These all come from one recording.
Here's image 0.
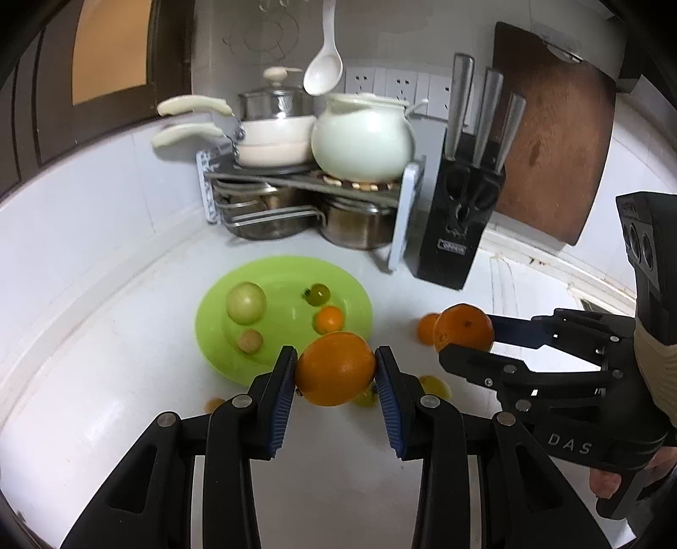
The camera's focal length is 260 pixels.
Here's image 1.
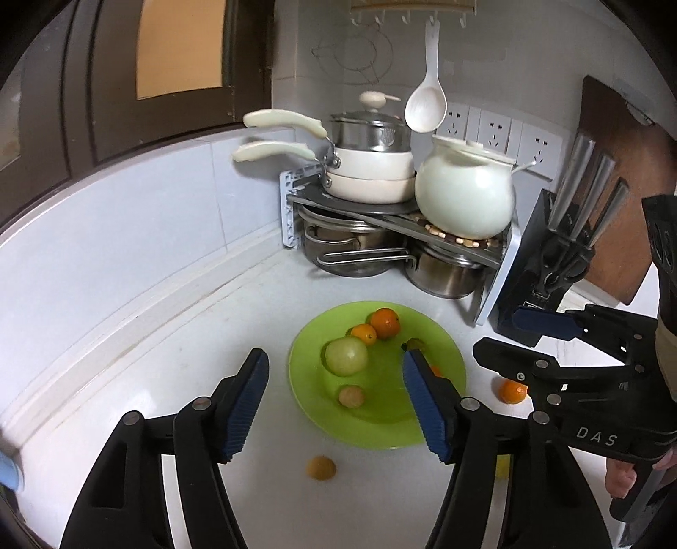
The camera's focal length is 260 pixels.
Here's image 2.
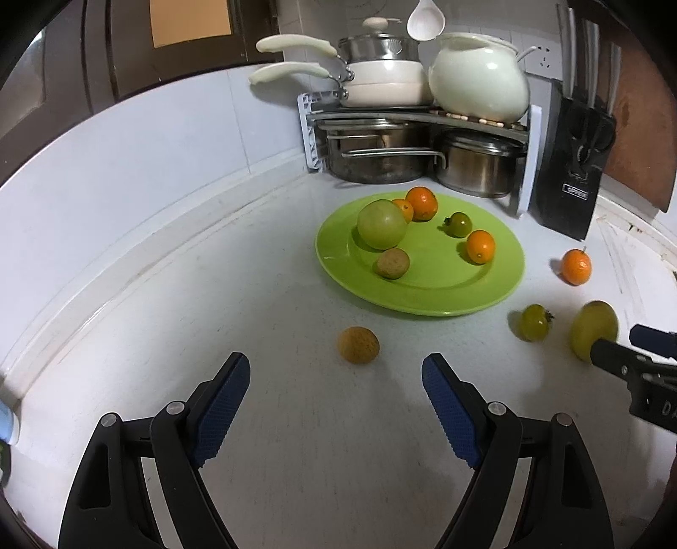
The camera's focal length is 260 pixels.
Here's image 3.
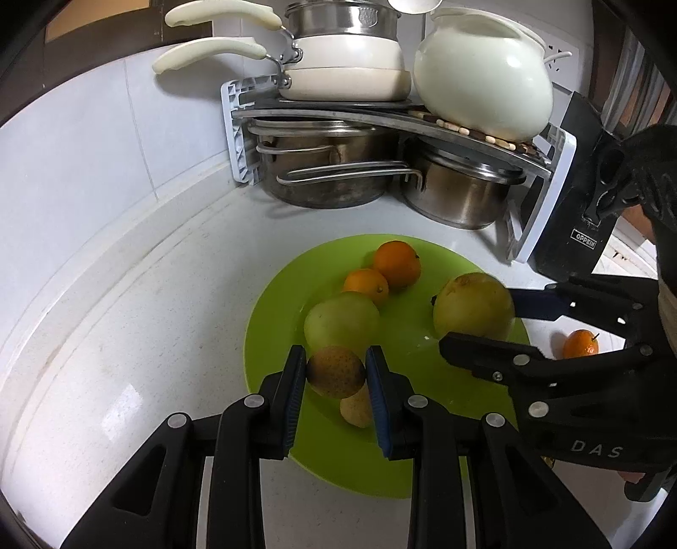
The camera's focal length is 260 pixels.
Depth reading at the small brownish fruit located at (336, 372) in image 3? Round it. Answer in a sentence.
Relative to the camera, the small brownish fruit located at (336, 372) in image 3 sits at a depth of 11 centimeters.

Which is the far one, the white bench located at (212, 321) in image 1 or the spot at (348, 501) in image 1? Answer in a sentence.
Of the white bench located at (212, 321) in image 1 and the spot at (348, 501) in image 1, the camera is farther from the white bench located at (212, 321) in image 1.

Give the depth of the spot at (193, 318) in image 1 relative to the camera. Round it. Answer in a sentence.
By my estimate, the spot at (193, 318) in image 1 is 37 centimeters from the camera.

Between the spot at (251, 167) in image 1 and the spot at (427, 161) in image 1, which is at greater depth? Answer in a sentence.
Comparing the spot at (251, 167) in image 1 with the spot at (427, 161) in image 1, the object at greater depth is the spot at (251, 167) in image 1.

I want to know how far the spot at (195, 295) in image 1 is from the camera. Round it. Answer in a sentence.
The estimated depth of the spot at (195, 295) in image 1 from the camera is 39 centimeters.

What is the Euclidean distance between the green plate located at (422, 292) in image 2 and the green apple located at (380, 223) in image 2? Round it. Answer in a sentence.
Between the green plate located at (422, 292) in image 2 and the green apple located at (380, 223) in image 2, the distance is 8 centimeters.

